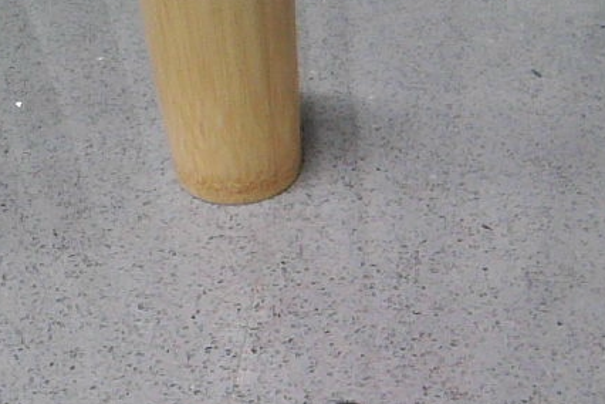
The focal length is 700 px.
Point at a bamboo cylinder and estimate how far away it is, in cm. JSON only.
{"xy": [217, 2], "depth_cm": 32.1}
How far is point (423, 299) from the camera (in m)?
0.36
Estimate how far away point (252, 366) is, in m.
0.33
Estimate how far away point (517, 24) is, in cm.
55.9
